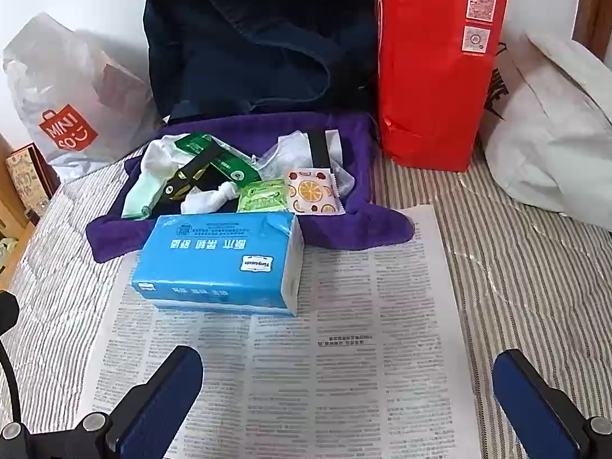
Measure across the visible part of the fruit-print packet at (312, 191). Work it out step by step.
Real span: about 5.7 cm
Endpoints: (287, 194), (337, 190)
Span in the image = sqrt((337 - 287)^2 + (194 - 190)^2) = 50 px
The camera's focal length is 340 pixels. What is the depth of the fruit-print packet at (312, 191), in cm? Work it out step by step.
Depth = focal length * real span / span in the image = 340 * 5.7 / 50 = 38.8 cm
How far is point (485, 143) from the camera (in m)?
0.412
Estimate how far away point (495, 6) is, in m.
0.247
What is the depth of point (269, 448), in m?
0.237
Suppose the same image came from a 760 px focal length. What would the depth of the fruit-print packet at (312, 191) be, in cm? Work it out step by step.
Depth = focal length * real span / span in the image = 760 * 5.7 / 50 = 86.6 cm
